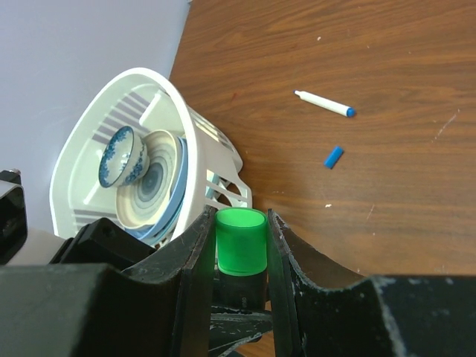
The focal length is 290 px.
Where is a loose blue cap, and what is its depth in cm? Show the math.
Pixel: (334, 156)
Edge pixels: (326, 167), (341, 147)
Size in the image = sqrt((341 - 326)^2 + (167 - 147)^2) = 25 px
Real size ≈ 3.3 cm
Depth = focal length * real size / size in the image = 290 * 3.3 / 25 = 38.3 cm
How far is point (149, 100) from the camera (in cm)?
54.5
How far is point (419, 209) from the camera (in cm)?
32.3
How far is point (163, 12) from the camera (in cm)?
72.5
